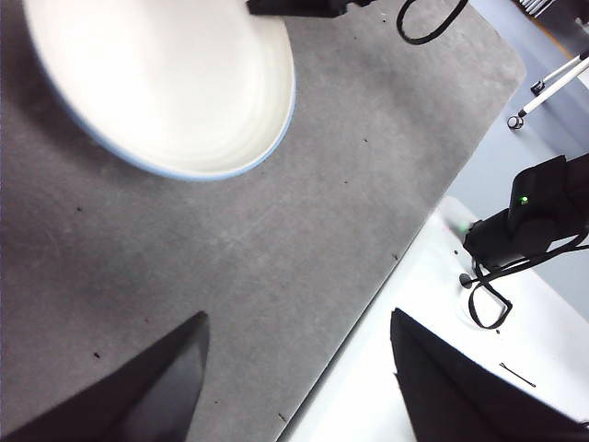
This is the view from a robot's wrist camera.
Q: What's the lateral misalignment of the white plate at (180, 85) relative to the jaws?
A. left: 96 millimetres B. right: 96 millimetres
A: A
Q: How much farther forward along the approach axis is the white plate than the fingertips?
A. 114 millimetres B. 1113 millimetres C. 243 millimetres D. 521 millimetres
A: C
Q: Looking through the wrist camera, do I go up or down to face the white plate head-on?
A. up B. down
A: A
